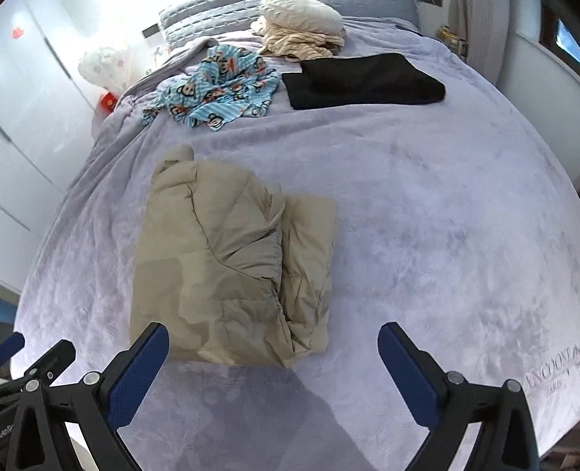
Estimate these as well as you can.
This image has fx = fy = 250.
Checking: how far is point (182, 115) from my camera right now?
~27.6 inches
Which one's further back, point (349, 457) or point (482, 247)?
point (482, 247)
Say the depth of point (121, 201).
~21.5 inches
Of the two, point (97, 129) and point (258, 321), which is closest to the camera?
point (258, 321)
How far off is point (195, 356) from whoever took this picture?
~10.3 inches
